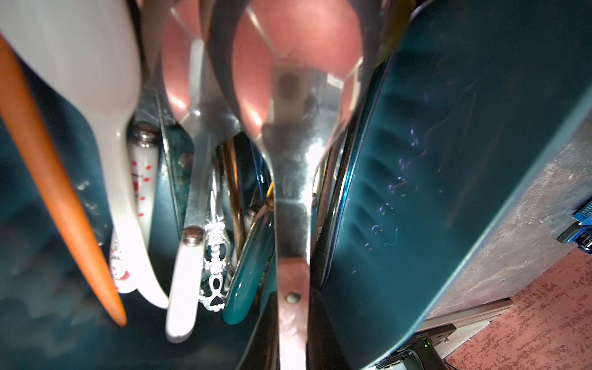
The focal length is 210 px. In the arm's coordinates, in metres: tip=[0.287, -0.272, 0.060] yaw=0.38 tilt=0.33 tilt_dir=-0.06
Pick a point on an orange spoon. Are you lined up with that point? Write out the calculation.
Orange spoon: pixel (57, 192)
Where the gripper would land: (293, 301)
Error right in the picture ≈ -0.077 m
Error up in the picture ≈ 0.053 m
Picture right, in the arm's axes = (cos(yaw), sin(yaw)) = (cos(0.38), sin(0.38)) = (0.929, 0.371)
Picture up, in the arm's axes = (-sin(yaw), cos(yaw)) = (-0.371, 0.929)
Move = error right × picture right + error up × picture up = -0.077 × (0.929, 0.371) + 0.053 × (-0.371, 0.929) = (-0.091, 0.021) m
Goal = tip + move = (0.287, -0.272) + (-0.091, 0.021) = (0.196, -0.251) m
Distance to move = √((-0.091)² + 0.021²) = 0.093 m
Lined up (within 0.02 m)? 0.093 ≥ 0.02, so no
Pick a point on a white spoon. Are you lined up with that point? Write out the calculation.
White spoon: pixel (105, 96)
Where the gripper would land: (293, 301)
Error right in the picture ≈ -0.051 m
Error up in the picture ≈ 0.081 m
Picture right, in the arm's axes = (cos(yaw), sin(yaw)) = (cos(0.38), sin(0.38)) = (0.929, 0.371)
Picture up, in the arm's axes = (-sin(yaw), cos(yaw)) = (-0.371, 0.929)
Move = error right × picture right + error up × picture up = -0.051 × (0.929, 0.371) + 0.081 × (-0.371, 0.929) = (-0.077, 0.056) m
Goal = tip + move = (0.287, -0.272) + (-0.077, 0.056) = (0.210, -0.216) m
Distance to move = √((-0.077)² + 0.056²) = 0.095 m
Lined up (within 0.02 m)? 0.095 ≥ 0.02, so no
